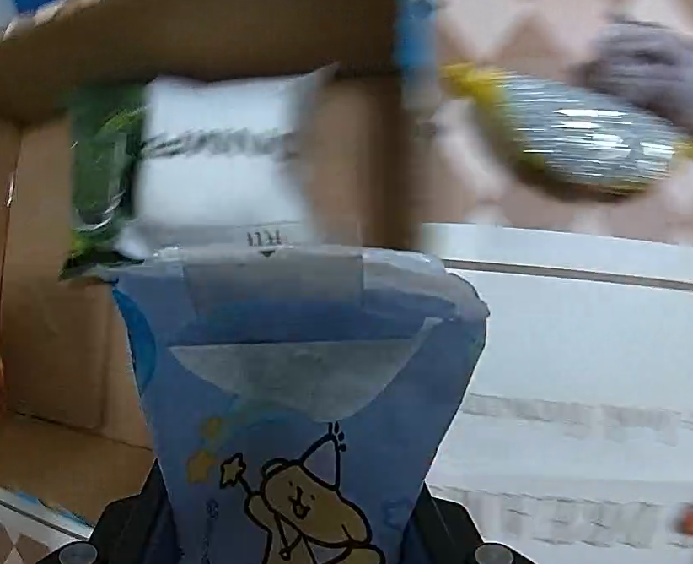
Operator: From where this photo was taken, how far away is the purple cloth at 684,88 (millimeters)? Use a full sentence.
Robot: The camera sees the purple cloth at 684,88 at a depth of 218 mm.
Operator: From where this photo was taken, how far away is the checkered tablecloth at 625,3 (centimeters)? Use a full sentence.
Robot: The checkered tablecloth at 625,3 appears at a camera distance of 25.8 cm.
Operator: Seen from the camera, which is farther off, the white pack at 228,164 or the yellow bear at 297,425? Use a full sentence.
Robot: Checking the white pack at 228,164 against the yellow bear at 297,425, the farther from the camera turns out to be the white pack.
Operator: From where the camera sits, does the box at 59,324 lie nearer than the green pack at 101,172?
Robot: no
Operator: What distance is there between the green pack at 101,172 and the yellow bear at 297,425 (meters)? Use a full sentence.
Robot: In the real scene, the green pack at 101,172 and the yellow bear at 297,425 are separated by 0.260 m, point to point.
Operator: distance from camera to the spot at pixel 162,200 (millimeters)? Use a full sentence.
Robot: Looking through the camera, the spot at pixel 162,200 is about 251 mm away.
